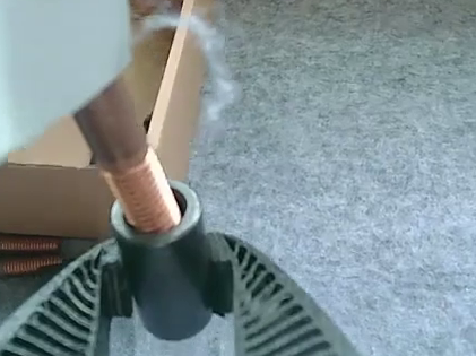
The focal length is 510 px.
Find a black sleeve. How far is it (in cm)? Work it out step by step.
Location: (163, 271)
Endpoints: (125, 281), (210, 247)
Apparent span = √((210 - 125)² + (281 - 247)²) = 92 px
Actual span ≈ 2.0 cm
Distance from the camera = focal length × actual span / apparent span = 510 × 2.0 / 92 = 11.1 cm
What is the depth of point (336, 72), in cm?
33.1
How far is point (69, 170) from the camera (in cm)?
19.6
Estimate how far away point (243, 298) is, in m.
0.102
